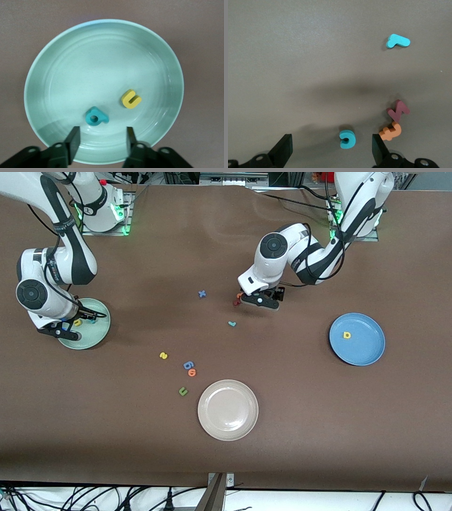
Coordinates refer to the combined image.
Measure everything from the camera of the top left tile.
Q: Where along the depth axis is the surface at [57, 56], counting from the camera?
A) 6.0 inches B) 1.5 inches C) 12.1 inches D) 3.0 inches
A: A)
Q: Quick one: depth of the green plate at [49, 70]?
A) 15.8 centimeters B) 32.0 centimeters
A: A)
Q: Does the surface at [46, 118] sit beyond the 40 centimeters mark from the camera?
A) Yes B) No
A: B)
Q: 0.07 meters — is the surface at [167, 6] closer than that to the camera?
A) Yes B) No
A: B)
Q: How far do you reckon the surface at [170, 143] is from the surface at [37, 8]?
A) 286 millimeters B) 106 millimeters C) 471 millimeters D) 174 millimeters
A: A)
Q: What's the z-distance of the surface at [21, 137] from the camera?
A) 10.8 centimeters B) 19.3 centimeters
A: B)
